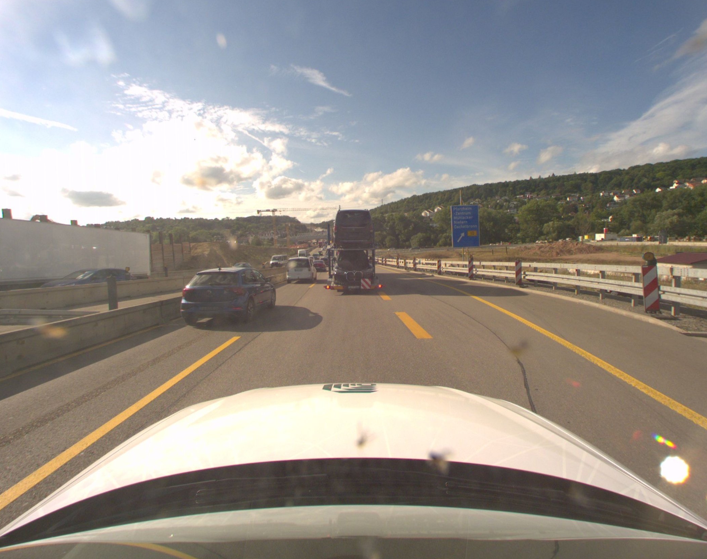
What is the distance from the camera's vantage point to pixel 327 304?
1167cm

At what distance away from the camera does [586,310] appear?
898 centimetres

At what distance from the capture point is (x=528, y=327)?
7128 millimetres

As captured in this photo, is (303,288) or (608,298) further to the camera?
(303,288)

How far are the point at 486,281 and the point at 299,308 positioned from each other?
12241 millimetres

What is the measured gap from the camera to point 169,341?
7397mm

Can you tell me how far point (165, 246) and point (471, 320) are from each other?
48.8 m

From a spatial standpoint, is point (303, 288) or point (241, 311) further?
point (303, 288)

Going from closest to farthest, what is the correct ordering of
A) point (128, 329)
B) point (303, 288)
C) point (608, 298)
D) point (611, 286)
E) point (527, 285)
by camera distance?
point (128, 329) → point (611, 286) → point (608, 298) → point (527, 285) → point (303, 288)

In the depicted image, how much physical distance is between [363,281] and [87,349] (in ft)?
32.2

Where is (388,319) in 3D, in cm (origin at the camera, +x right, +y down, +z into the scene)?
(90, 100, 850)

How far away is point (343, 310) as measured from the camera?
32.8ft

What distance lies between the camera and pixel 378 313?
934cm

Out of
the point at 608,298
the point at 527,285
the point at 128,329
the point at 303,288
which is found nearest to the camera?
the point at 128,329

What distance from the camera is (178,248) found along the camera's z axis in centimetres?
5048

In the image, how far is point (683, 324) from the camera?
701 cm

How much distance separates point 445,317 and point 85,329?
7.82 metres

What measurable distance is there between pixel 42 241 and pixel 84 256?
2540 millimetres

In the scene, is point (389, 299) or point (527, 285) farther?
point (527, 285)

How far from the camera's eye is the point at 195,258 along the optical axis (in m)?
54.8

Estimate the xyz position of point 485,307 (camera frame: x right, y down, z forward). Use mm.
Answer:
(3883, 810, 9812)

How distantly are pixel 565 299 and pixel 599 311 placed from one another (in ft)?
7.66

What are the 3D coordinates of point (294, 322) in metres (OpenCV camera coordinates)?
(-1.49, 1.07, 8.35)
